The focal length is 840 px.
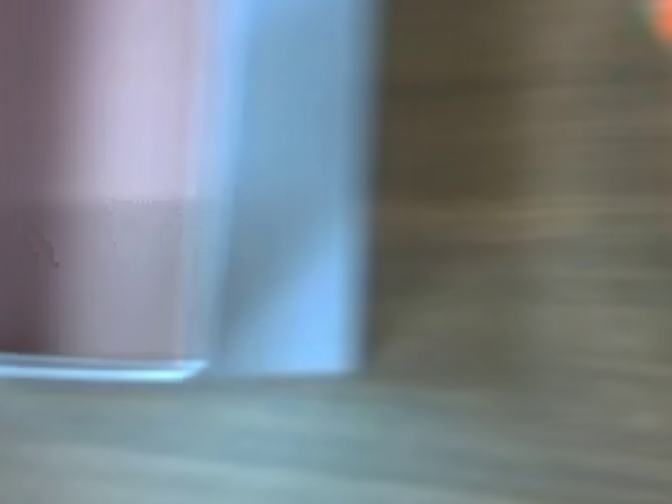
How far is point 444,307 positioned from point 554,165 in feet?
0.20

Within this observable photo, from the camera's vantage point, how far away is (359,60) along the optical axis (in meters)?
0.30

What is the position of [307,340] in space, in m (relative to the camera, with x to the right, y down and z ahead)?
(-0.008, 0.028, 0.265)

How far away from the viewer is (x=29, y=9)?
38.0 centimetres

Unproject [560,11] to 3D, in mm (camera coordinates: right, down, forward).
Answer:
(76, -81, 272)

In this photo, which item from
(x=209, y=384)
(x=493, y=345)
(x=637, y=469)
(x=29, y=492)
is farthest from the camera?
(x=29, y=492)

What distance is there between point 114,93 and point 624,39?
205mm

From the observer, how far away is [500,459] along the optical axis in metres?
0.26

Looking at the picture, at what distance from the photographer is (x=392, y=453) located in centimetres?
28.1

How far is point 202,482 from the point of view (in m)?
0.31

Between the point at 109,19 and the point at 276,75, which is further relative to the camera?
the point at 109,19

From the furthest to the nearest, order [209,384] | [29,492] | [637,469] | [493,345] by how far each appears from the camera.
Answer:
[29,492], [209,384], [493,345], [637,469]

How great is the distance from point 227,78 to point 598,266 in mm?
127

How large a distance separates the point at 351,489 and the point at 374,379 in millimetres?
38

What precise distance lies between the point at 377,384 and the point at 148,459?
0.10 m

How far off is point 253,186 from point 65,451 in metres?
0.17

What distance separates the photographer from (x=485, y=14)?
0.933 feet

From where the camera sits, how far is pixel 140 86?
347 millimetres

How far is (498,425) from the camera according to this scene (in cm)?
26.6

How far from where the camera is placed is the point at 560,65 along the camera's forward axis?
271 mm

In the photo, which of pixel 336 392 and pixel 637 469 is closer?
pixel 637 469

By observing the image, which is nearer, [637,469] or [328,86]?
[637,469]

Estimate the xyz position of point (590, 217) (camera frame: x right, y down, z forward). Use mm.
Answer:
(82, -11, 260)
